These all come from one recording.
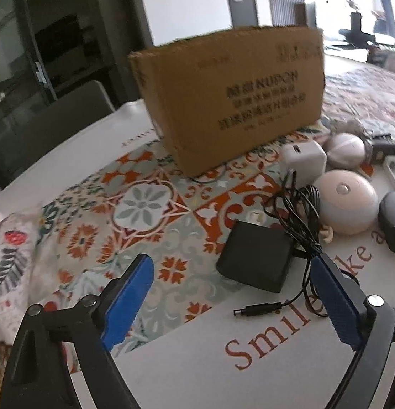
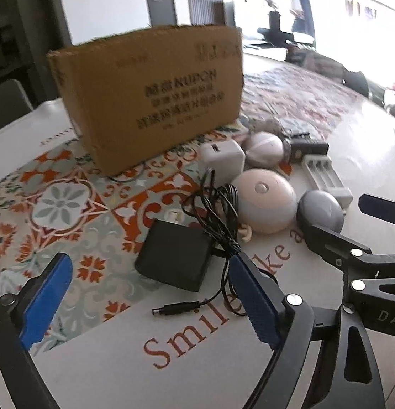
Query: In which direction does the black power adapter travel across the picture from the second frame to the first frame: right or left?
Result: right
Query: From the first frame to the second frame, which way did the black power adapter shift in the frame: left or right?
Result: left
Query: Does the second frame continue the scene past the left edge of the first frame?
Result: no
